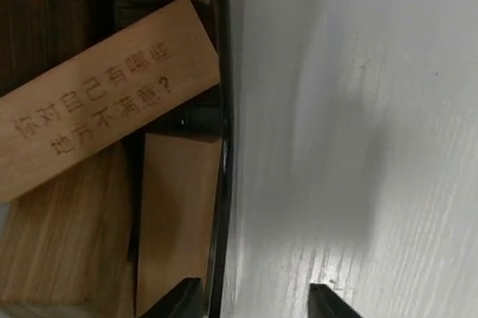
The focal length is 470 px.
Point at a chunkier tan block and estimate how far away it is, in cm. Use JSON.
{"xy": [112, 89], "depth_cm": 12.4}
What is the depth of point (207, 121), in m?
0.16
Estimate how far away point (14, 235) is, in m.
0.13
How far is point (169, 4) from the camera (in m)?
0.12
